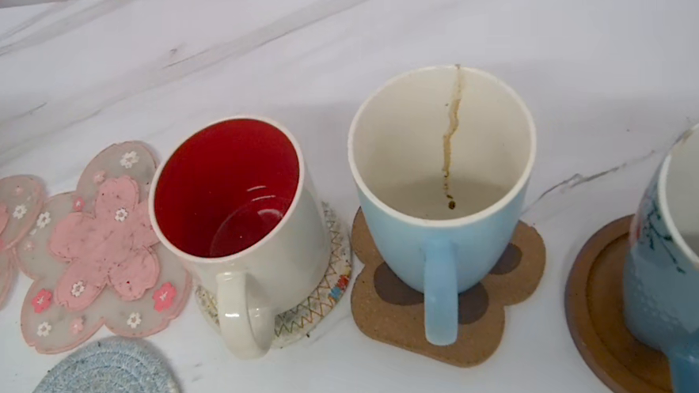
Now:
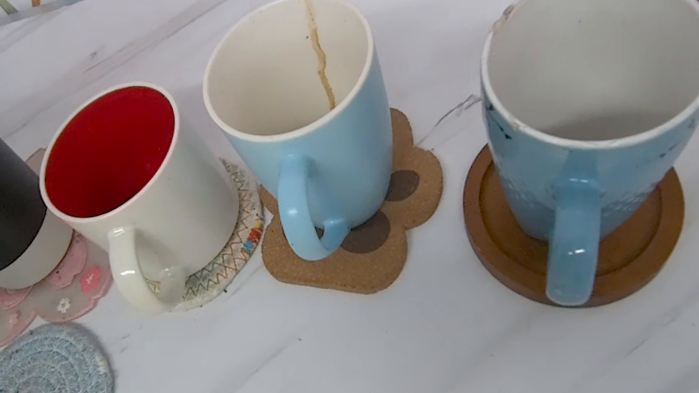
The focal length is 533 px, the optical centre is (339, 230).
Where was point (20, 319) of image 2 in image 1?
[85, 325]
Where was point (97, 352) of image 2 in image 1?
[169, 378]
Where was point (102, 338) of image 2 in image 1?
[173, 362]
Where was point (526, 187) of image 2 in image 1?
[674, 313]
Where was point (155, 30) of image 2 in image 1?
[242, 38]
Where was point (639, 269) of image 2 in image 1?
out of view
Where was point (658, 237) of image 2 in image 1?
out of view
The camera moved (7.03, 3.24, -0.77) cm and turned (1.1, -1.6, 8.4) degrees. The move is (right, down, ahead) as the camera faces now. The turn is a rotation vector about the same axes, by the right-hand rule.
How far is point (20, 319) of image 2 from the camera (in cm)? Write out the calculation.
Same point in image 1: (85, 325)
Lens distortion: small
Corrected for the turn = (85, 325) rotated by (-1.1, 1.6, -8.4) degrees = (119, 369)
Disparity in x = 119 - 20 = 99 px
Pixels from centre = 119 - 339 = -220 px
Depth = (focal length * move right - pixels from centre * move ahead) / disparity = (533 * 7.03 - (-220) * (-0.77)) / 99 = (3746.99 - 169.4) / 99 = 3577.59 / 99 = 36.1 cm
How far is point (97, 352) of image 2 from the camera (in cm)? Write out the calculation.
Same point in image 1: (169, 378)
Lens distortion: small, but non-square pixels can throw off triangulation
Depth ~ 33.0 cm
